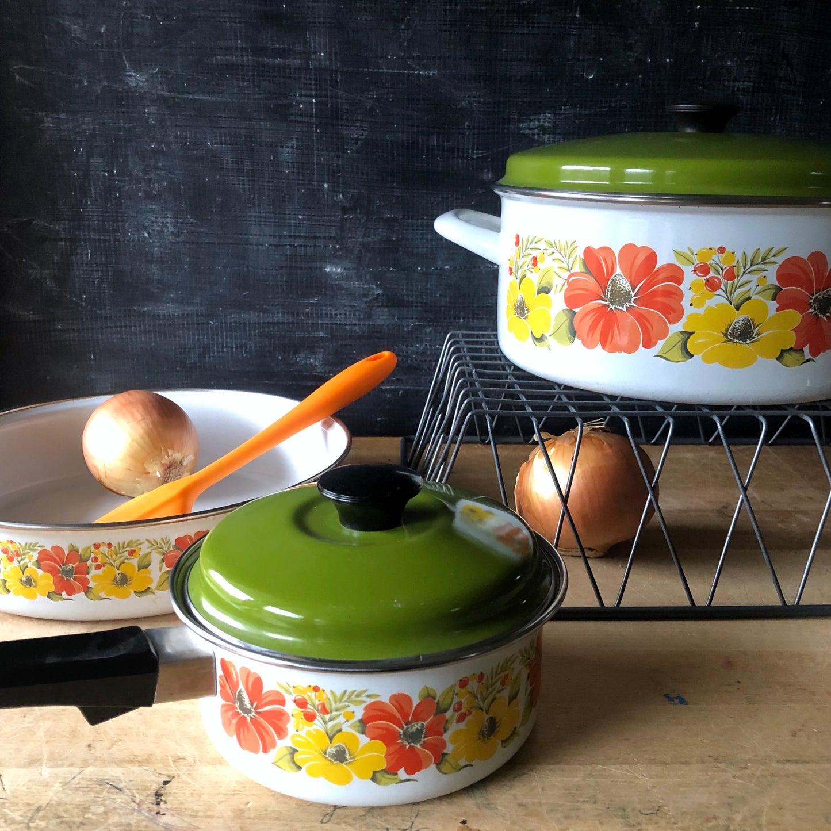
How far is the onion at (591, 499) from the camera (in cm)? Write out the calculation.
Edges: (514, 491), (648, 491)
Physical size across the view ≈ 9.2 cm
Size in the image = 648 − 514 = 134 px
Focal length ≈ 830 px
Depth = focal length × physical size / size in the image = 830 × 9.2 / 134 = 57.0 cm
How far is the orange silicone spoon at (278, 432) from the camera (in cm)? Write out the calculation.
Edges: (132, 521), (397, 360)
Physical size across the view ≈ 23.9 cm
Size in the image = √((397 − 132)² + (521 − 360)²) = 310 px
Depth = focal length × physical size / size in the image = 830 × 23.9 / 310 = 64.0 cm
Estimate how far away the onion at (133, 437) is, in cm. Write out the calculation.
Edges: (82, 443), (198, 443)
Physical size across the view ≈ 8.7 cm
Size in the image = 198 − 82 = 116 px
Depth = focal length × physical size / size in the image = 830 × 8.7 / 116 = 62.2 cm
